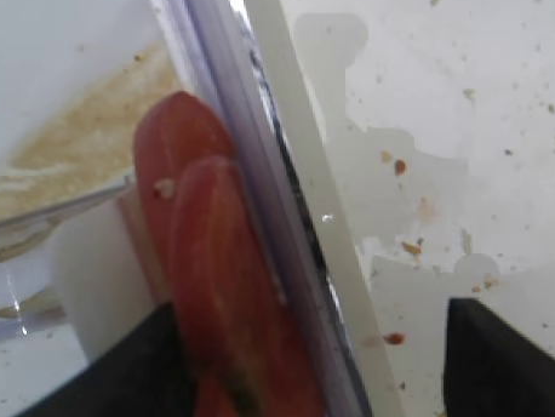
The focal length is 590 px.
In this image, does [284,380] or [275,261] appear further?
[275,261]

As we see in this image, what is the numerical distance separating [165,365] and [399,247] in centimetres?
9.3

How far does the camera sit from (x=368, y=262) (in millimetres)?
176

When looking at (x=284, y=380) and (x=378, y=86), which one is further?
(x=378, y=86)

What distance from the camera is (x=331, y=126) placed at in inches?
6.55

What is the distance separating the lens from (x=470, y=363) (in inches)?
4.01

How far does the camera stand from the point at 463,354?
105mm

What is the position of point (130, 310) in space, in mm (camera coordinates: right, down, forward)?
(-31, 22, 131)

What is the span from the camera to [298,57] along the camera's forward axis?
162 mm

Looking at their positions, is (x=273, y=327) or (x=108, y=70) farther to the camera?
(x=108, y=70)

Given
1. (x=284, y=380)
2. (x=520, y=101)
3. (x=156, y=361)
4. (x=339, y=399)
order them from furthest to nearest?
(x=339, y=399) → (x=520, y=101) → (x=284, y=380) → (x=156, y=361)

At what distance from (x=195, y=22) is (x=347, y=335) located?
3.97 inches

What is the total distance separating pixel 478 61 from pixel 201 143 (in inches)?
3.18

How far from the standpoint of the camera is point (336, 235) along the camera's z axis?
0.174 metres

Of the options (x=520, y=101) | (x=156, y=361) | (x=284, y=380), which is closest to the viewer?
(x=156, y=361)

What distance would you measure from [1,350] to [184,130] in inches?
4.16

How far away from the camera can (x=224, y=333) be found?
11.2 cm

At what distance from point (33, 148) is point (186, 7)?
59 mm

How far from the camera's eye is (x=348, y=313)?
0.180 metres

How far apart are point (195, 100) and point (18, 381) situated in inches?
4.47

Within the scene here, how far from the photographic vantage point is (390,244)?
0.175m

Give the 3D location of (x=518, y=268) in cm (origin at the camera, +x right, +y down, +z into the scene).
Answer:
(7.2, 1.8, 17.5)

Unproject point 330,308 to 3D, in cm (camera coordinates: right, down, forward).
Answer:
(1.6, 3.0, 18.0)
